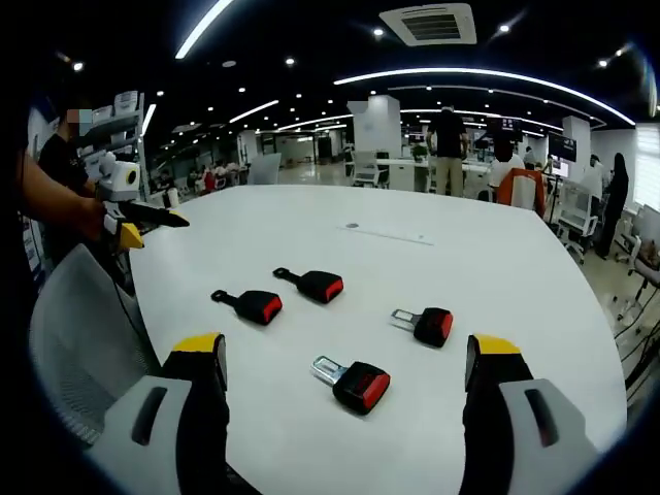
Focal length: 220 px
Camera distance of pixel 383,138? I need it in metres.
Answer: Looks like 5.154 metres.
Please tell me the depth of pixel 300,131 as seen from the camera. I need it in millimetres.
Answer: Around 6126 millimetres.
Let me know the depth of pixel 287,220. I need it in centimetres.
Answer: That's 80.4 centimetres.
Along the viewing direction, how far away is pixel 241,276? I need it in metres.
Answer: Close to 0.448 metres.
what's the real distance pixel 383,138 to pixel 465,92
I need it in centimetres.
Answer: The distance is about 293.8 centimetres.
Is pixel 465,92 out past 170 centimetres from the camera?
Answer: yes
